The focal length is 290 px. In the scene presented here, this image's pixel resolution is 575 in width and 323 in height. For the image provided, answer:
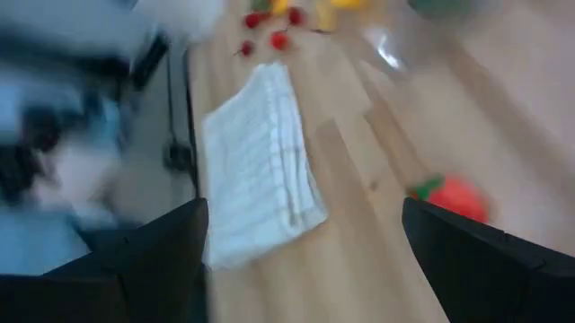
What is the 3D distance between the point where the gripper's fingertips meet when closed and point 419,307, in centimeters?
16.8

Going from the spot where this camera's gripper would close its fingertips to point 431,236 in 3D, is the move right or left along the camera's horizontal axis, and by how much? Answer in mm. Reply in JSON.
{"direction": "right", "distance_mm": 35}

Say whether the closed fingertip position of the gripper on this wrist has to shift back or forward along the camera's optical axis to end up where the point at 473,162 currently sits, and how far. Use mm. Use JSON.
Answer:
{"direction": "forward", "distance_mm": 104}

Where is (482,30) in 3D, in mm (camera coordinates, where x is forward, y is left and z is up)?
(226, -154, 102)

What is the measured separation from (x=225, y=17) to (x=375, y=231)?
503mm

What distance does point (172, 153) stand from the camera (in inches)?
23.31

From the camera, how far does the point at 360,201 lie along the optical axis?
10.72 inches

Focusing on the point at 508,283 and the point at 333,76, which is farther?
the point at 333,76

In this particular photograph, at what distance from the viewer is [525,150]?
7.57 inches

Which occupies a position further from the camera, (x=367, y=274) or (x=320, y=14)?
(x=320, y=14)

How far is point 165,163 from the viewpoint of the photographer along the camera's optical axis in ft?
2.01

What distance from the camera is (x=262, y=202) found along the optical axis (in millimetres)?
319

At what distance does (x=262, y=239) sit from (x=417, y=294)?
5.84 inches

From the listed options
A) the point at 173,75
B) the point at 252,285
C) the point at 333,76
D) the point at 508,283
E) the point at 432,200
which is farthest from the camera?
the point at 173,75

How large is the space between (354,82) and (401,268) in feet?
0.61

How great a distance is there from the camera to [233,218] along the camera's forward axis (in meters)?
0.35

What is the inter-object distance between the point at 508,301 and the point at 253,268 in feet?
1.05

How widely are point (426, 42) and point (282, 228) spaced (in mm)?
215

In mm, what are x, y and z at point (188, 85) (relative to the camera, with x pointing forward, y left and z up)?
(628, 210, 161)

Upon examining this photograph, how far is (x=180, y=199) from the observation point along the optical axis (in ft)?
1.76

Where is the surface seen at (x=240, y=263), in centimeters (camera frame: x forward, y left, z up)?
(36.0, 5.6, -12.6)

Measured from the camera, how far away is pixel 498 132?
20.6cm

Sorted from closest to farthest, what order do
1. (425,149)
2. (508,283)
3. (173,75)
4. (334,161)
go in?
(508,283)
(425,149)
(334,161)
(173,75)

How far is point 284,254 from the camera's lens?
0.33 meters

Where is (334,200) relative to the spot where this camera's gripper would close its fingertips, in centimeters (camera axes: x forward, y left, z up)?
(18.4, -3.8, -2.1)

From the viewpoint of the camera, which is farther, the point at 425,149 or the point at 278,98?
the point at 278,98

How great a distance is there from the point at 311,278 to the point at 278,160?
0.413 ft
